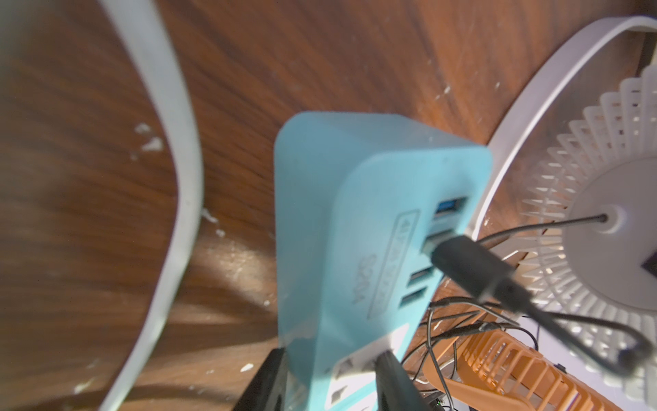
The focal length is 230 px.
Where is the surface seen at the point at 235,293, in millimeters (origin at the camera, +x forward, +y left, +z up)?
(84, 33, -27)

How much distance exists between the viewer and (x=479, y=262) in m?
0.063

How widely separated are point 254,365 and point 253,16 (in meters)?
0.125

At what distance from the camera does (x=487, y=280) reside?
0.061m

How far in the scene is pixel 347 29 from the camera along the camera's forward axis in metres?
0.060

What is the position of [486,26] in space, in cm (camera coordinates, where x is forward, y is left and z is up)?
(8.5, -5.9, 6.5)

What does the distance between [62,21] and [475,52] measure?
0.381 feet

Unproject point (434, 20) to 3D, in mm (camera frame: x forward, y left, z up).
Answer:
(72, -34, 57)

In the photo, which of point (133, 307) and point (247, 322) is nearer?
point (133, 307)

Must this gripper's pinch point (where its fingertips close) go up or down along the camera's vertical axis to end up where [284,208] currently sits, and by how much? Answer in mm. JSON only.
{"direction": "up", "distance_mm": 52}

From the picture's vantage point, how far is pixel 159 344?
7.7 cm

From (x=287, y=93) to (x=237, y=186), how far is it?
2.8 centimetres

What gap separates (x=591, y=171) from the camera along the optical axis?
0.133 meters

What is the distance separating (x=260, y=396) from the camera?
6.5cm

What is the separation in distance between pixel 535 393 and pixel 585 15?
0.285 meters

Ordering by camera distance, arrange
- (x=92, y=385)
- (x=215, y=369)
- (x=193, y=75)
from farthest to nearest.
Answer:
1. (x=215, y=369)
2. (x=92, y=385)
3. (x=193, y=75)

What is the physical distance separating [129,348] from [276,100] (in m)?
0.083

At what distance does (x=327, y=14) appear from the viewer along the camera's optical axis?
0.055 metres

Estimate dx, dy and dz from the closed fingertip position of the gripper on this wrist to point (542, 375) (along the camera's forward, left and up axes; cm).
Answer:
(12.8, -20.9, -9.8)

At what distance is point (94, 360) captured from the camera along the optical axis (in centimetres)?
6.7

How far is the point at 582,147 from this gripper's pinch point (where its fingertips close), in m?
0.173

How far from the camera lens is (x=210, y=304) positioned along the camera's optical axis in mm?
80

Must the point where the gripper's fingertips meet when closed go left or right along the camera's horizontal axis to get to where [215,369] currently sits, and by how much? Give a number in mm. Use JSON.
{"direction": "left", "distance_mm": 47}

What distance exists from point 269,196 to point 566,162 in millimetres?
179

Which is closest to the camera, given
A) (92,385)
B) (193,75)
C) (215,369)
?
(193,75)

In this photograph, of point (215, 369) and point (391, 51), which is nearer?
point (391, 51)
